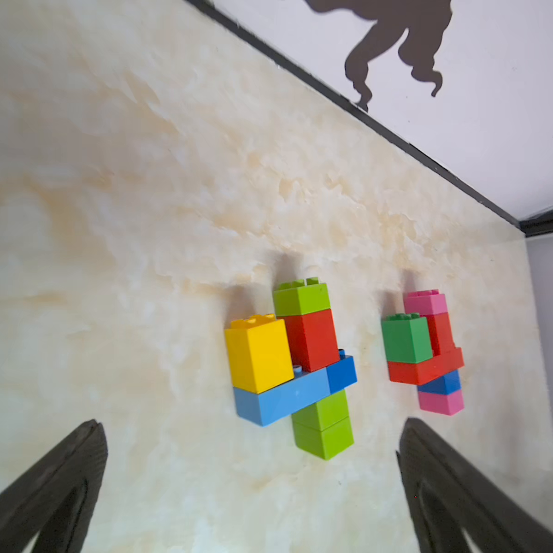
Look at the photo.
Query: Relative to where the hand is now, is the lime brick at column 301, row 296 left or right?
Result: right
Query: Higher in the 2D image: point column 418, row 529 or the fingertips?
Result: the fingertips
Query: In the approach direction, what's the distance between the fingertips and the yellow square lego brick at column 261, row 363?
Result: about 90mm
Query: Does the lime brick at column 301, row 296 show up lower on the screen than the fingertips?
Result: no
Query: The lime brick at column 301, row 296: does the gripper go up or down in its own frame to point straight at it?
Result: down
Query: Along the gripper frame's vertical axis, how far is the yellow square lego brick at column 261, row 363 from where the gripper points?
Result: 56mm down
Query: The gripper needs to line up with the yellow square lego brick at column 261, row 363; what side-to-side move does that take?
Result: 9mm right
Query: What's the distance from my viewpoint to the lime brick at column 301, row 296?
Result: about 229mm
